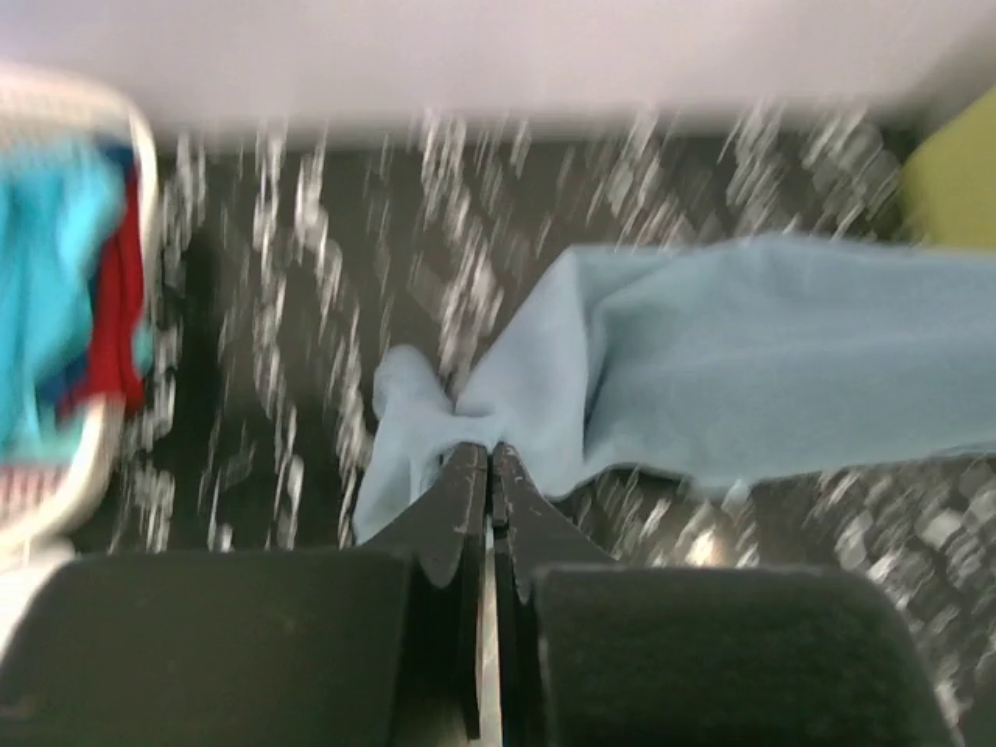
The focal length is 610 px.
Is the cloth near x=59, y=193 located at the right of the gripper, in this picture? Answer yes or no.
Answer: no
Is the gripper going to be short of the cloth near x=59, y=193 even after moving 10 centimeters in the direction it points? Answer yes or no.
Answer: yes
